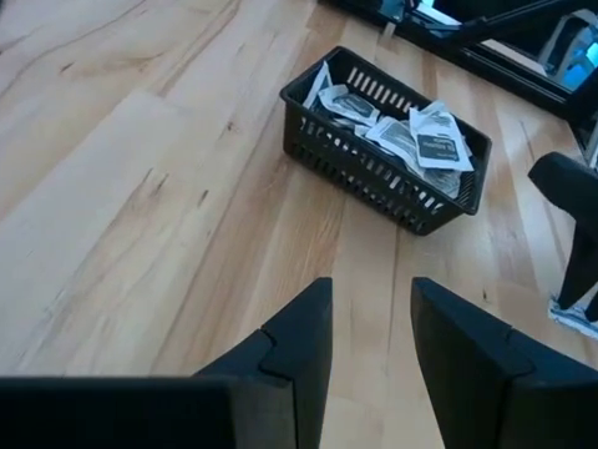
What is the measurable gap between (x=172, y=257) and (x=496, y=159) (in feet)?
1.21

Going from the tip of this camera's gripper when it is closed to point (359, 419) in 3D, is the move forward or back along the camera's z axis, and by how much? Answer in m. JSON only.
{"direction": "forward", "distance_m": 0.105}

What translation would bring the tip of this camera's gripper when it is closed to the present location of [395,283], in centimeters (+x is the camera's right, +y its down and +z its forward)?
(4.7, 2.1, 17.1)

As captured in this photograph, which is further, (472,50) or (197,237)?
(472,50)

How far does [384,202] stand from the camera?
0.30 metres

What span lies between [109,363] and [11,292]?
5.8cm

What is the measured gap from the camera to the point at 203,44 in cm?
38.6

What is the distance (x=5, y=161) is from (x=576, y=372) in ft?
0.94

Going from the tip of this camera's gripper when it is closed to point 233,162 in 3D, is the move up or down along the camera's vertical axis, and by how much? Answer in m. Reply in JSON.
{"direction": "up", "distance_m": 0.065}

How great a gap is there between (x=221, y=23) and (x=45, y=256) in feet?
1.00

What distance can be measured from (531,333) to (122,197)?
0.30m

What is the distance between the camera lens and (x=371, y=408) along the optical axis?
218 mm

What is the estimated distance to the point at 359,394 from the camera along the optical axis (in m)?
0.22

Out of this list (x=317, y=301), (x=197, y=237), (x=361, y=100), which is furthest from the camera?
(x=361, y=100)

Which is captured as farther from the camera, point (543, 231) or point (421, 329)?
point (543, 231)

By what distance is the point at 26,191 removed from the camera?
0.24 m

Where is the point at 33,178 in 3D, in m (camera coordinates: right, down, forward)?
(-0.151, -0.026, 0.245)

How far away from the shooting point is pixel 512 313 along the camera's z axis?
29.6 cm

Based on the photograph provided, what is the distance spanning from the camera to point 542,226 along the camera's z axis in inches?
15.11

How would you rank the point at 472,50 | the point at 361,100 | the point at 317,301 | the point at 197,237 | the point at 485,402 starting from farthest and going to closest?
the point at 472,50 > the point at 361,100 > the point at 197,237 > the point at 317,301 > the point at 485,402

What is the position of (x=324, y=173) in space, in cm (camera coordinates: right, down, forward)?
(2.1, -4.0, 31.7)

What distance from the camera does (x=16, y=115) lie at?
0.882 ft

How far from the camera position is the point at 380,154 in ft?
0.91

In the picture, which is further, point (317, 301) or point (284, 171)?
point (284, 171)

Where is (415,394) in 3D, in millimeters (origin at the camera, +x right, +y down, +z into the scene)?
(69, 100, 231)

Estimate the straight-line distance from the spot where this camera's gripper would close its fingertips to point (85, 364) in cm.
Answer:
15.1

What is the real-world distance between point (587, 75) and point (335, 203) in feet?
1.65
